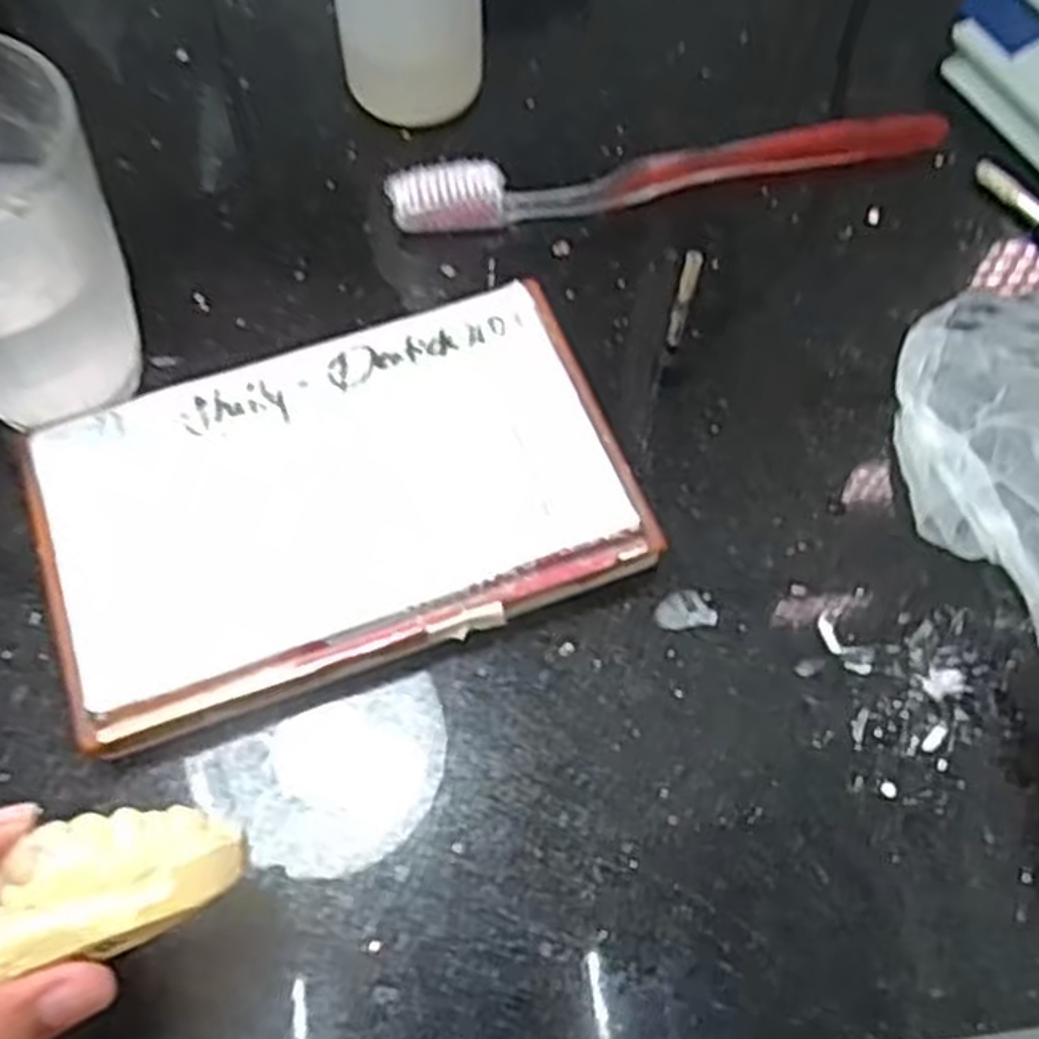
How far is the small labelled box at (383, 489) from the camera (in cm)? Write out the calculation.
Edges: (48, 618), (610, 424)
Actual span across the view ≈ 16.0 cm
Apparent span = √((610 − 48)² + (618 − 424)²) = 595 px
Focal length ≈ 1070 px
Distance from the camera = focal length × actual span / apparent span = 1070 × 16.0 / 595 = 28.8 cm
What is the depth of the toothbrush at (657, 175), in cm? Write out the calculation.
Edges: (391, 204), (943, 144)
Actual span across the view ≈ 18.5 cm
Apparent span = √((943 − 391)² + (204 − 144)²) = 555 px
Distance from the camera = focal length × actual span / apparent span = 1070 × 18.5 / 555 = 35.7 cm
